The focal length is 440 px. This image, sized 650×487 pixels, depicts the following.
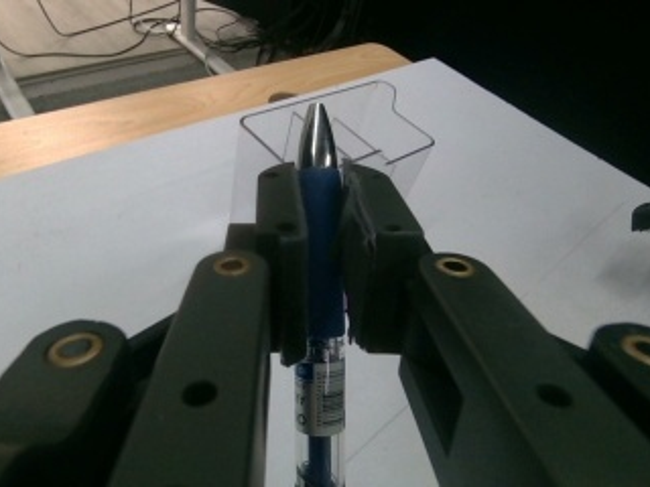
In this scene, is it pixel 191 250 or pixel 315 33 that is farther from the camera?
pixel 315 33

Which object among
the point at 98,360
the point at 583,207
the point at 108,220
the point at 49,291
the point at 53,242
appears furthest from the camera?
the point at 583,207

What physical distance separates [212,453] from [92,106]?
46.2 cm

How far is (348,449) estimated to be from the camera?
23.8 cm

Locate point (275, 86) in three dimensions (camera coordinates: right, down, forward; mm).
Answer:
(-60, -188, 523)

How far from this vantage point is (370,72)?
1.983 feet

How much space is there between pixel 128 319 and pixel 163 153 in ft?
0.55

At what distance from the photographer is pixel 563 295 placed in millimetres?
364

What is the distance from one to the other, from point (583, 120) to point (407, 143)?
99.6 cm

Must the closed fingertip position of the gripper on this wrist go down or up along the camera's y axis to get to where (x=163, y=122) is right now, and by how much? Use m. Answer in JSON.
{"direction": "up", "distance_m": 0.116}

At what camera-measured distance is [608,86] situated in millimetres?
1053

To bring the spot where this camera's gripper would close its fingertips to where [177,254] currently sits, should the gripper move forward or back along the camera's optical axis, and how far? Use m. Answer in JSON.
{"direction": "forward", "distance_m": 0.190}

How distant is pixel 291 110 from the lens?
0.892ft

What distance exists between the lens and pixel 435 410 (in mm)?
77

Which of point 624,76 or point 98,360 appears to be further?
point 624,76

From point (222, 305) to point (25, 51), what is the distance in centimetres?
197.1

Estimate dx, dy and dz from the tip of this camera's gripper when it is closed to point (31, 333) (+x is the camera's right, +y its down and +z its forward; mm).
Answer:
(-162, 56, 128)

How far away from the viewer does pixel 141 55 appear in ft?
5.56

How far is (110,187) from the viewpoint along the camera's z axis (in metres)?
0.33

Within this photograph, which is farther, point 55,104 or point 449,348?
point 55,104

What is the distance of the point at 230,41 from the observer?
1.91m

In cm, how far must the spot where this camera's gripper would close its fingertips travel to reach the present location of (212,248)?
21.6

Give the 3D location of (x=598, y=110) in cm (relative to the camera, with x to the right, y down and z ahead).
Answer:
(63.6, -31.1, 108.0)

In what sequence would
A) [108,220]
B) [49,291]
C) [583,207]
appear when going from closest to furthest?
[49,291] → [108,220] → [583,207]

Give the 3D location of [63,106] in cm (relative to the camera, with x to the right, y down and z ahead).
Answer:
(-85.6, -45.1, 137.3)

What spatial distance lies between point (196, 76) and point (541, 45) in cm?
118.3

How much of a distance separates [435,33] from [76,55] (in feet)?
4.25
